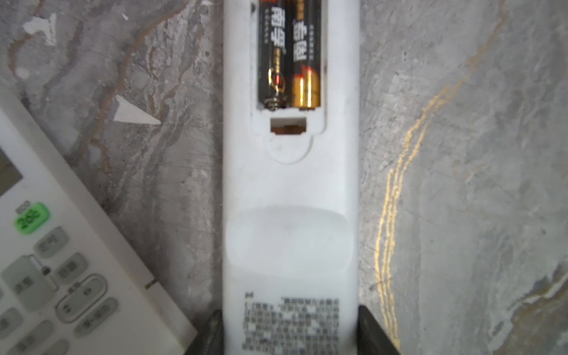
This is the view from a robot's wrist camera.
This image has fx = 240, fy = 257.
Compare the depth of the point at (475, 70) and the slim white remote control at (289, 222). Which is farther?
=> In this photo, of the point at (475, 70) and the slim white remote control at (289, 222), the more distant one is the point at (475, 70).
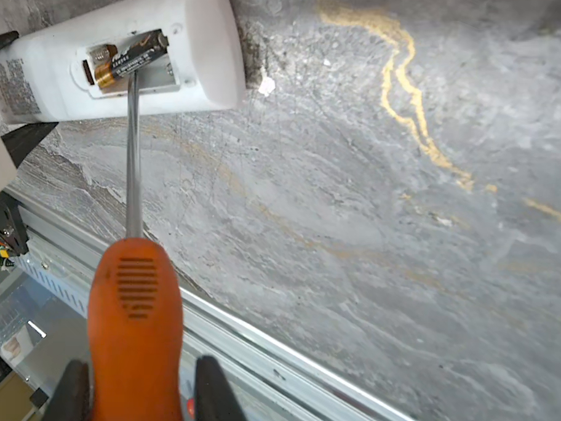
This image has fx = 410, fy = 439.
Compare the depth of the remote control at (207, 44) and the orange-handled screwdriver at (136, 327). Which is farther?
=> In this photo, of the remote control at (207, 44) and the orange-handled screwdriver at (136, 327), the more distant one is the remote control.
